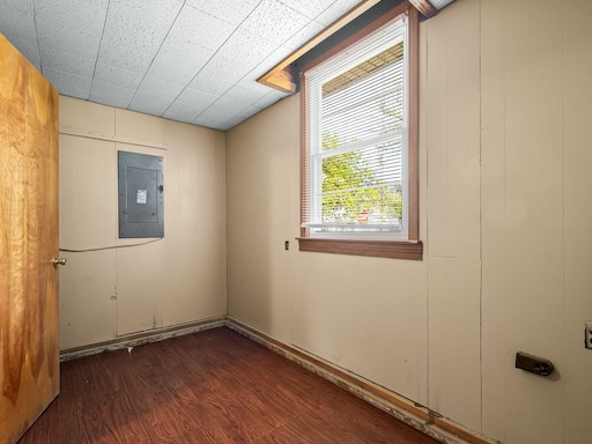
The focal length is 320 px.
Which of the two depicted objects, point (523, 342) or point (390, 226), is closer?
point (523, 342)

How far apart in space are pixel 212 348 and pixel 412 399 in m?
2.06

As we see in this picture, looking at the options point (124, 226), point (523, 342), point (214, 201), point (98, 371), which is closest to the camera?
point (523, 342)

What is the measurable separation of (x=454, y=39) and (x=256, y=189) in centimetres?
227

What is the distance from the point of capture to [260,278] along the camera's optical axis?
11.4 ft

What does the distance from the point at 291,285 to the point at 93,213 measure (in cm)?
212

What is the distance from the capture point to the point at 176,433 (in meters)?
1.90

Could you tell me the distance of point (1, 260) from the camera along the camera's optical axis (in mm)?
1665

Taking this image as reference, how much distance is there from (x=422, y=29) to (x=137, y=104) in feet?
8.89

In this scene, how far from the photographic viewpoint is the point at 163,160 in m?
3.62

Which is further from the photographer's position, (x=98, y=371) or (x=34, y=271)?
(x=98, y=371)

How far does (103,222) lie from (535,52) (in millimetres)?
3633

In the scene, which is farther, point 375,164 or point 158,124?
point 158,124

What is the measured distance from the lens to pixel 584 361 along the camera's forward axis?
1382 millimetres

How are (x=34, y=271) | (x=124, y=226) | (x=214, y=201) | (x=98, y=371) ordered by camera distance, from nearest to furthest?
(x=34, y=271)
(x=98, y=371)
(x=124, y=226)
(x=214, y=201)

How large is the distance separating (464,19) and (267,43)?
120cm

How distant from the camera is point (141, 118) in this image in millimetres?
3486

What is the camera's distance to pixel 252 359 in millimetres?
2996

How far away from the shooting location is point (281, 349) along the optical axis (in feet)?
10.1

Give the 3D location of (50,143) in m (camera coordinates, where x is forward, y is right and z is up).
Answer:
(2.22, -1.71, 0.54)

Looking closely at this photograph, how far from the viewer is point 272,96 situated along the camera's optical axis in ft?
10.1

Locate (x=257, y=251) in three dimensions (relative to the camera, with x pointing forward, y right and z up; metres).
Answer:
(3.52, -0.43, -0.33)

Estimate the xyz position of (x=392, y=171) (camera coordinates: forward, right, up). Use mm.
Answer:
(2179, 658, 340)
